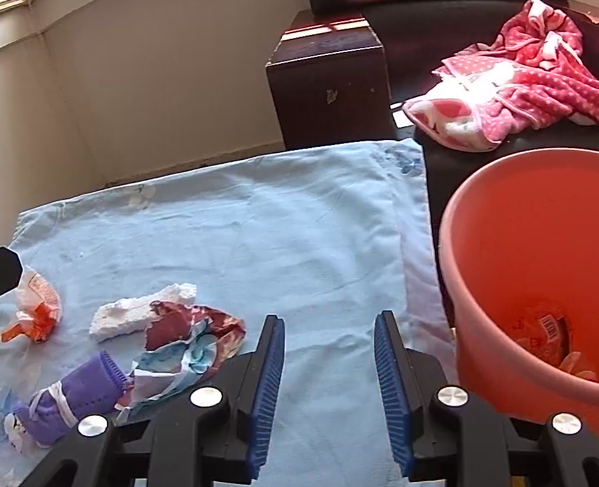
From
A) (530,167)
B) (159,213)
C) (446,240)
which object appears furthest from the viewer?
(159,213)

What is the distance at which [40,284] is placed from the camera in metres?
0.301

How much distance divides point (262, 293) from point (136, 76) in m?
1.266

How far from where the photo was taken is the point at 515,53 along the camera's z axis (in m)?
0.744

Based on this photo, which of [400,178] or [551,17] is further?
[551,17]

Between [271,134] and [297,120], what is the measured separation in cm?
84.8

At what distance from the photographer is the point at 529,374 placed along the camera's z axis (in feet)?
0.493

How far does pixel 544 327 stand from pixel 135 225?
0.445 metres

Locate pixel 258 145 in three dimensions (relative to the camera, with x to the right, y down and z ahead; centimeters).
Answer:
(-15.9, -37.1, 143.2)

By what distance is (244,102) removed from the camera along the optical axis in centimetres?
131.0

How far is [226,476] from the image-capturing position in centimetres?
6.9

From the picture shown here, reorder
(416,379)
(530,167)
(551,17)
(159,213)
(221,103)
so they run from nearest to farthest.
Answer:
(416,379) → (530,167) → (159,213) → (551,17) → (221,103)

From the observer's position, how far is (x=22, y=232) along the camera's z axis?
17.58 inches

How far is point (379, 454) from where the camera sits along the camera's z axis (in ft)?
0.545

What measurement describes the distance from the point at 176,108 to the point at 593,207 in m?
1.361

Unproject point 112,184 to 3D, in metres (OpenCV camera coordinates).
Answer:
(-0.826, -0.251, 1.546)

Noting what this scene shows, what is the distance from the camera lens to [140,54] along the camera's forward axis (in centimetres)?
116.3

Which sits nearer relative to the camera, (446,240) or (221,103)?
(446,240)

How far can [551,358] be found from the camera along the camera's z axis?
312mm

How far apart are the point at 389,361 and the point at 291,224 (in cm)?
25.0

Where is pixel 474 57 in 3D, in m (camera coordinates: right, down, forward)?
(0.408, -0.438, 0.763)

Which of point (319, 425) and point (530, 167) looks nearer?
point (319, 425)

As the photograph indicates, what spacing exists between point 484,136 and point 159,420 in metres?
0.619
